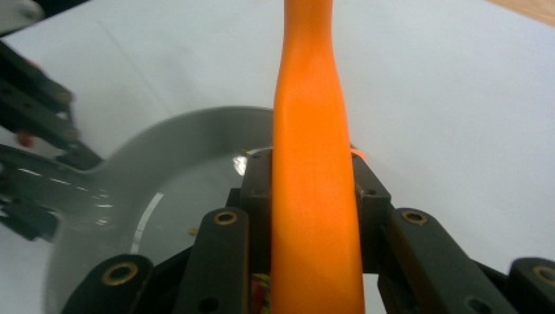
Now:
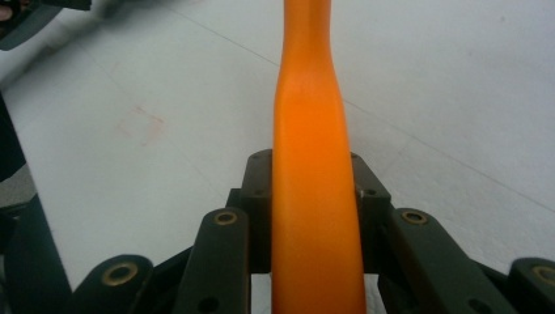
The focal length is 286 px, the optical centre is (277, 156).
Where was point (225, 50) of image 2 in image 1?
hidden
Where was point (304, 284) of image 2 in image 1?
moved
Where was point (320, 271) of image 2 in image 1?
moved
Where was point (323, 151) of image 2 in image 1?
moved
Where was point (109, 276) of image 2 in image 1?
on the gripper
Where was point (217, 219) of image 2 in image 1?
on the gripper
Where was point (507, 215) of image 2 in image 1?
out of view
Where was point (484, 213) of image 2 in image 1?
out of view
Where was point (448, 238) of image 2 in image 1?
on the gripper
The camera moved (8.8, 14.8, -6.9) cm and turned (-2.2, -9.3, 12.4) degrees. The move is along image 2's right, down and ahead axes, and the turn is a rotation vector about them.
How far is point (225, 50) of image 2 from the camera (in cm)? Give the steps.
In image 1: hidden, so can't triangulate
Estimated depth ≈ 23.0 cm
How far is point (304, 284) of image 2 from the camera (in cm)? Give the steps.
In image 1: it moved, so can't triangulate
Estimated depth ≈ 6.7 cm
